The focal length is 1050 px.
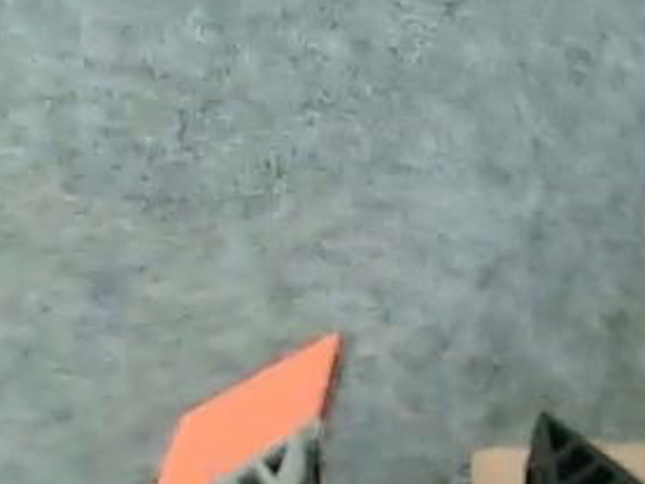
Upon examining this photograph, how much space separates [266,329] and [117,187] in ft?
0.139

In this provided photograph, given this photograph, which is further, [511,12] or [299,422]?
[511,12]

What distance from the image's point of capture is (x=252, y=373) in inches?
7.89

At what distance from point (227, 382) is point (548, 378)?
0.202ft

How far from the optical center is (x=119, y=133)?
222 millimetres

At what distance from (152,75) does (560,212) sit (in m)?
0.089

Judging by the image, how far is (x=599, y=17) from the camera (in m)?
0.231

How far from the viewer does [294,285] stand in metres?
0.208

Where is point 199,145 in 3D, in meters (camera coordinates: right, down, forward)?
(-0.025, -0.019, 0.221)

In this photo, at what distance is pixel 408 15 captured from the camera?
232 mm

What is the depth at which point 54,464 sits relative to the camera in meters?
0.195

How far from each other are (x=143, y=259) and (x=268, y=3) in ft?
0.209

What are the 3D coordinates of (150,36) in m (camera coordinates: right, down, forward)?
(-0.036, -0.043, 0.231)

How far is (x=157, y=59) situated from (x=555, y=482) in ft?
0.470

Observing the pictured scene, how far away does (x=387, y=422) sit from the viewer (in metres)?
0.196

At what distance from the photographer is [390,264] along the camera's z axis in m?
0.209

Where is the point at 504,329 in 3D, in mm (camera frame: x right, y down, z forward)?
(35, 17, 203)

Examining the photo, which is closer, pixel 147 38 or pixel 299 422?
pixel 299 422

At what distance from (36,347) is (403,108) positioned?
0.288ft

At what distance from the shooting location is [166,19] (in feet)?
0.763
